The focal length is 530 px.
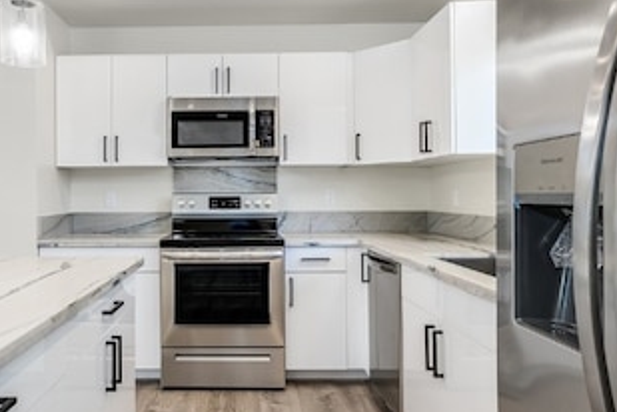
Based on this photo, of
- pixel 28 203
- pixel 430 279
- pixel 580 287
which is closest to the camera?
pixel 580 287

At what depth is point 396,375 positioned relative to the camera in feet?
8.88

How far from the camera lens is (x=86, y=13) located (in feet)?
11.0

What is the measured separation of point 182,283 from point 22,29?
1692 mm

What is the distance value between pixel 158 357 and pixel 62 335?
201 cm

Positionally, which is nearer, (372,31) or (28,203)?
(28,203)

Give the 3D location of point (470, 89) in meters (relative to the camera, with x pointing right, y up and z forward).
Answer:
(0.75, 0.57, 2.73)

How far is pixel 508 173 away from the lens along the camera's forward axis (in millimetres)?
1220

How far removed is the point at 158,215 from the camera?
12.3 feet

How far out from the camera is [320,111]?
3.59 metres

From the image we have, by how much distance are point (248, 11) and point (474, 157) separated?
1746 millimetres

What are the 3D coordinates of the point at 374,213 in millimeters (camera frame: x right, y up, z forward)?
(441, -47, 4006)

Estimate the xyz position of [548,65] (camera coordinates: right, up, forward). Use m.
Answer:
(0.43, 0.26, 1.07)

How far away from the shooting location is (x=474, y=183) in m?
3.24

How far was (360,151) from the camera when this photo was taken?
3.59 metres

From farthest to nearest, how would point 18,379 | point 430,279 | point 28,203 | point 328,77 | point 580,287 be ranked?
point 328,77, point 28,203, point 430,279, point 18,379, point 580,287

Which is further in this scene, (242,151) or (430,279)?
(242,151)

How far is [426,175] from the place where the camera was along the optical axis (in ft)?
13.2

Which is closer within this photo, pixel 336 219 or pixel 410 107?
pixel 410 107

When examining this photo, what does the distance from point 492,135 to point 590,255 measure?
1985mm

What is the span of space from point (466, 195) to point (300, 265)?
1066mm

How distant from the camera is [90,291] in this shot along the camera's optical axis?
4.67 ft

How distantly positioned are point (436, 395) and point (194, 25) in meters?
2.90
